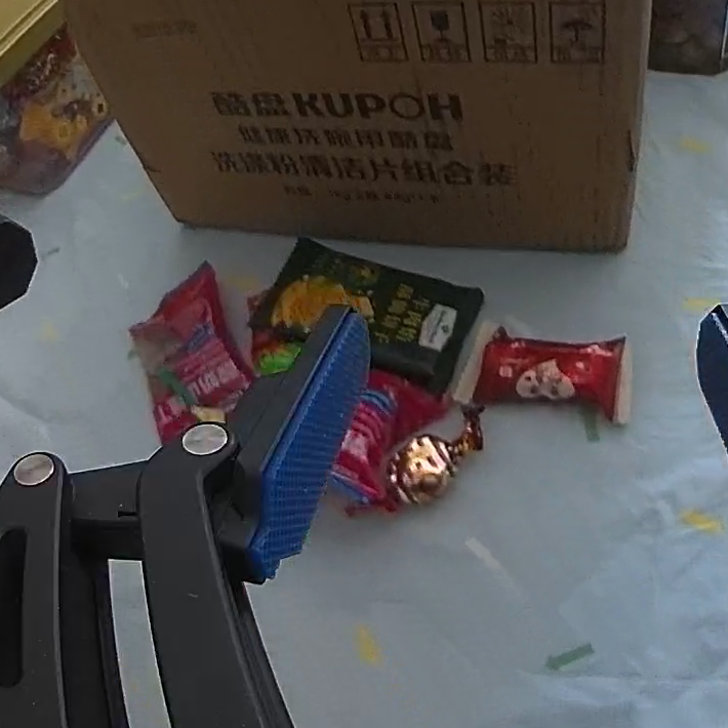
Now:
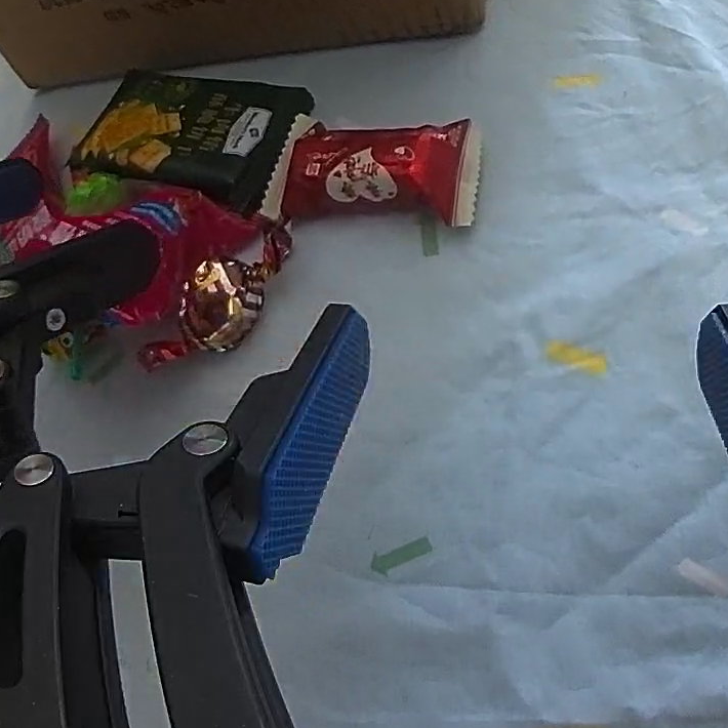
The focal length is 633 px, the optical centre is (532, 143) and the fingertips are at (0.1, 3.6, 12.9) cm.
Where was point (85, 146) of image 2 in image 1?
[274, 313]
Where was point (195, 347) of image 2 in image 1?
[402, 502]
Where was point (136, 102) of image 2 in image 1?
[321, 278]
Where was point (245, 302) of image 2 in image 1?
[450, 473]
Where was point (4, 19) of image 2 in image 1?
[170, 165]
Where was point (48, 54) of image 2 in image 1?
[209, 201]
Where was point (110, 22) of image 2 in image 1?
[287, 193]
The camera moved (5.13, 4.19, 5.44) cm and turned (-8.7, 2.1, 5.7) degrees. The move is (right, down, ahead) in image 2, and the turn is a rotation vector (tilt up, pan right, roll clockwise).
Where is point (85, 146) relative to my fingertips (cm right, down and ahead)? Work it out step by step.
In image 1: (274, 313)
Lens distortion: too large to triangulate
Depth ~ 18.2 cm
Right of the camera ~ -15.7 cm
Down from the camera ~ 0.1 cm
Offset = (right, down, depth) - fingertips = (-15.7, 0.1, 18.2) - (0.1, 3.6, 12.9) = (-15.8, -3.5, 5.3) cm
Is that point where the fingertips would close? no
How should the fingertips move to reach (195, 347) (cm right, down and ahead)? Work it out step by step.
In image 1: (402, 502)
Lens distortion: too large to triangulate
Depth ~ 14.9 cm
Right of the camera ~ -9.2 cm
Down from the camera ~ 5.6 cm
Offset = (right, down, depth) - fingertips = (-9.2, 5.6, 14.9) - (0.1, 3.6, 12.9) = (-9.3, 2.0, 2.0) cm
Is that point where the fingertips would close? no
